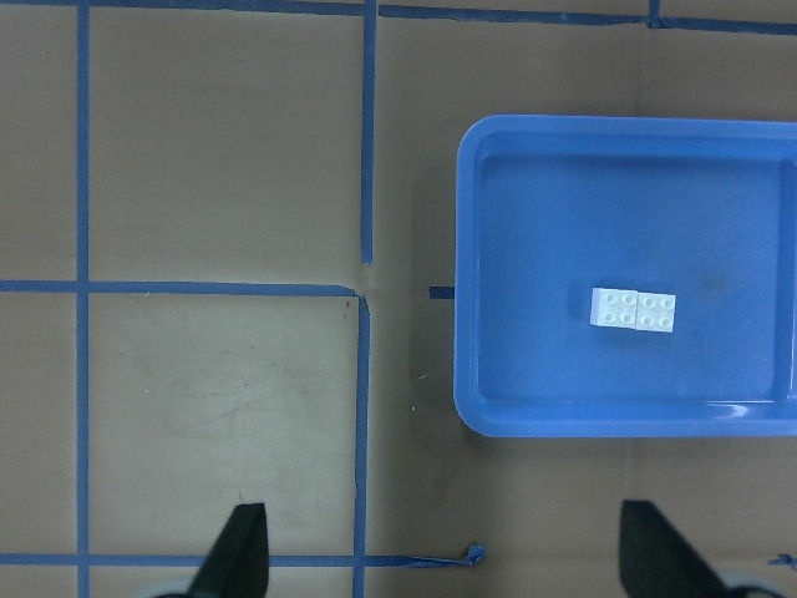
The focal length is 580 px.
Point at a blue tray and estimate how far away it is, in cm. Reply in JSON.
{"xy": [574, 204], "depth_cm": 49.5}
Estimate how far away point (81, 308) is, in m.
0.489
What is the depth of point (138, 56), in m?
0.467
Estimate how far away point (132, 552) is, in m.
0.509
